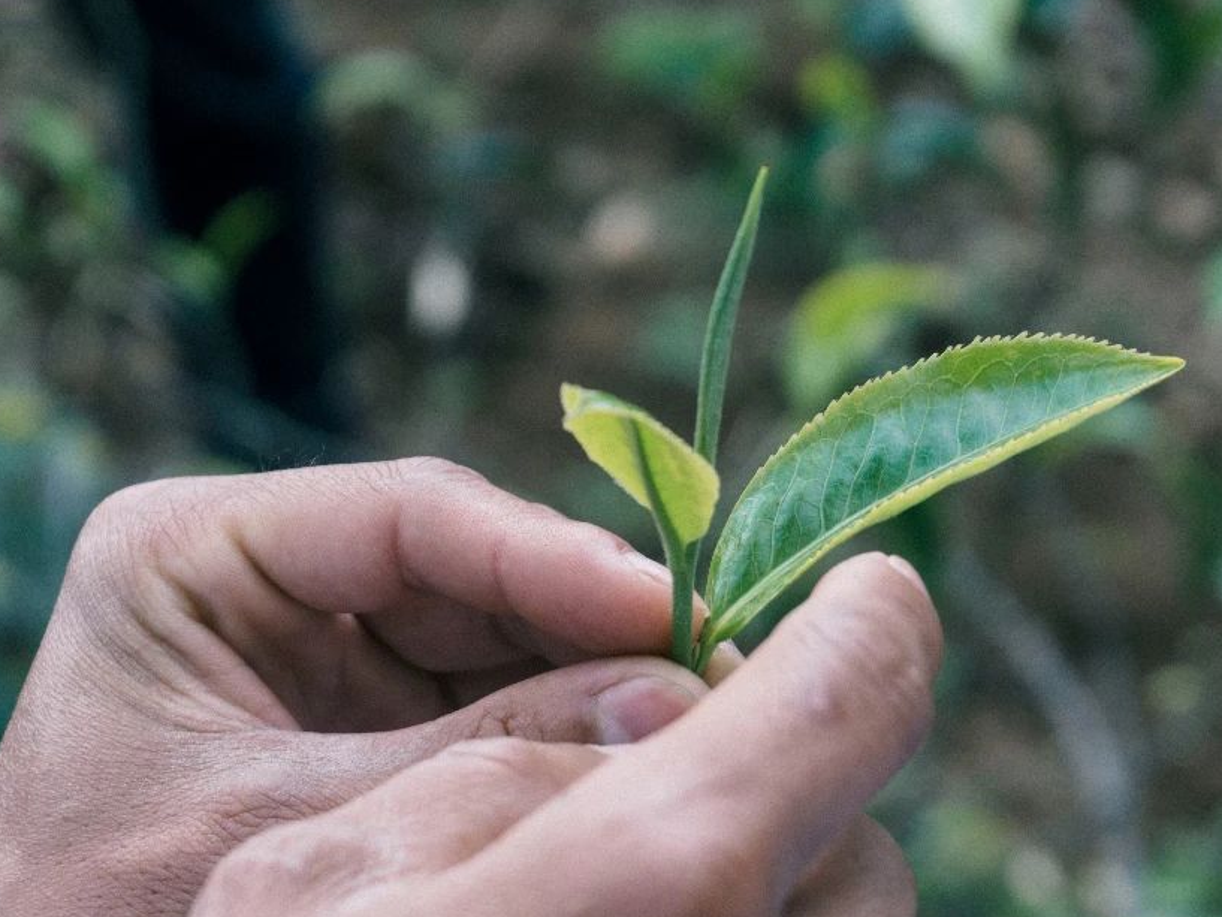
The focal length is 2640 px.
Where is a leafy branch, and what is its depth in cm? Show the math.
Pixel: (838, 452)
Edges: (648, 509), (1176, 359)
Span in the image = sqrt((1176 - 648)^2 + (509 - 359)^2) = 549 px
True span: about 7.6 cm
Distance from the camera = focal length * true span / span in the image = 2640 * 7.6 / 549 = 36.5 cm
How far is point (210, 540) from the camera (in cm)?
42.7
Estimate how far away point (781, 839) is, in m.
0.34
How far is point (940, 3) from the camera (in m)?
0.58
